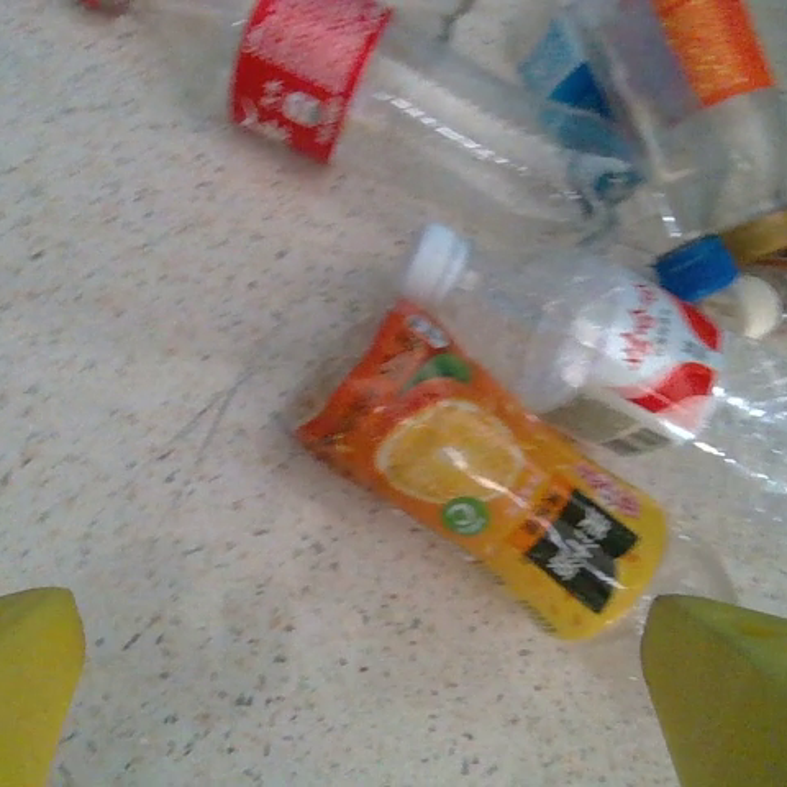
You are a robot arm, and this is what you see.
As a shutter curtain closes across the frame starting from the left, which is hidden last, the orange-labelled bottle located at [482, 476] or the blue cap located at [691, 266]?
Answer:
the blue cap
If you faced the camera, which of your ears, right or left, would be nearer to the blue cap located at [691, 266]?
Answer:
left
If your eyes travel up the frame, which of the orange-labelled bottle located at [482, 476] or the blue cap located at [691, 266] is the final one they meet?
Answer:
the blue cap
